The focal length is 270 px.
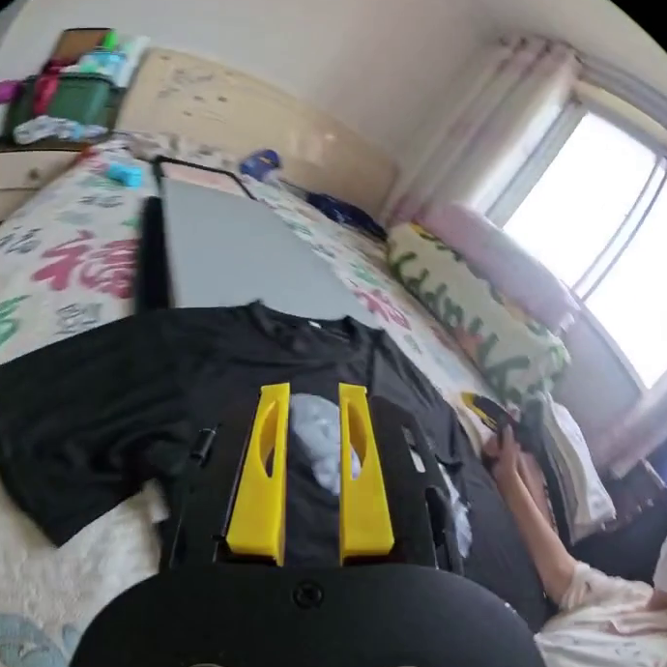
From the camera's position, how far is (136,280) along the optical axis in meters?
0.407

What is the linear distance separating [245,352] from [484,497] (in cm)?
54.8

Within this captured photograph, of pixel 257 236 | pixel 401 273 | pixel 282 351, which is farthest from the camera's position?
pixel 401 273

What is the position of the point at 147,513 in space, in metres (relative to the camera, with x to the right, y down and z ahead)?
(-0.176, 0.163, 0.178)

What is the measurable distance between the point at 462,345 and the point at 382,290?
0.513m

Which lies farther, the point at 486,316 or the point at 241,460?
the point at 486,316

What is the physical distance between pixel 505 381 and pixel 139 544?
1.350 m

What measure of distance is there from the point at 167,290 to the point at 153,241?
0.216 m

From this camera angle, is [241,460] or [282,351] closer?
[241,460]

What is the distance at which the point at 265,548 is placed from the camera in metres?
0.050

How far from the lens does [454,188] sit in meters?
2.022

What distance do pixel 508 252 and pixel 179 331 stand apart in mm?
1584

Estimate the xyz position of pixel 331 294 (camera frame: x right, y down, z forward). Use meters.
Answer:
(-0.006, -0.114, 0.791)

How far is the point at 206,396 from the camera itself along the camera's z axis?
30.3cm

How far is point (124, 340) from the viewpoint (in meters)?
0.294

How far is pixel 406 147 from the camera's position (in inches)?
101.79

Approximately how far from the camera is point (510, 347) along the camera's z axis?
1.101m

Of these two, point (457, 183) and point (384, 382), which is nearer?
point (384, 382)

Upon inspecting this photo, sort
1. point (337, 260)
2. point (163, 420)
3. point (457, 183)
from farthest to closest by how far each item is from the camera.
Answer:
point (457, 183) → point (337, 260) → point (163, 420)

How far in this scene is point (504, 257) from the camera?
1.315 metres

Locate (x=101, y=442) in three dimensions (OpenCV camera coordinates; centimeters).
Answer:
(-23.3, 9.9, 19.4)

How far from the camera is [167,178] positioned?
1004 millimetres

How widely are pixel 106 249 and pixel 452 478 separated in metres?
0.837
